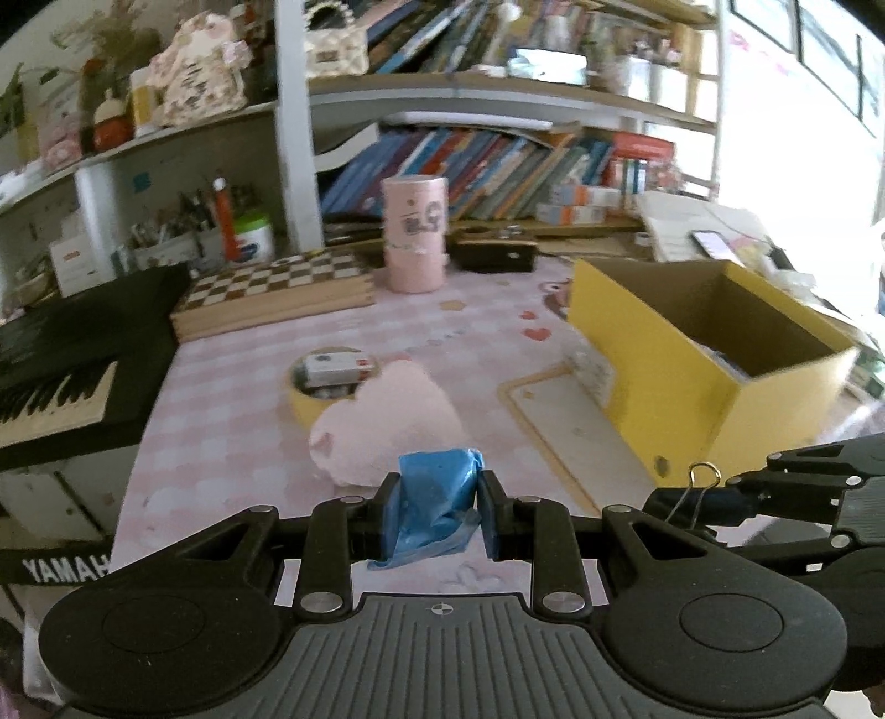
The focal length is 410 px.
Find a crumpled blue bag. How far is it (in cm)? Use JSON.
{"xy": [437, 498], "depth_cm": 13.7}
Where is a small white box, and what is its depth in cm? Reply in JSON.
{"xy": [338, 368], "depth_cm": 34.4}
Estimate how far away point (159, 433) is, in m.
0.352
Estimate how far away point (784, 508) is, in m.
0.129
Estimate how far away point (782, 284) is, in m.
0.562
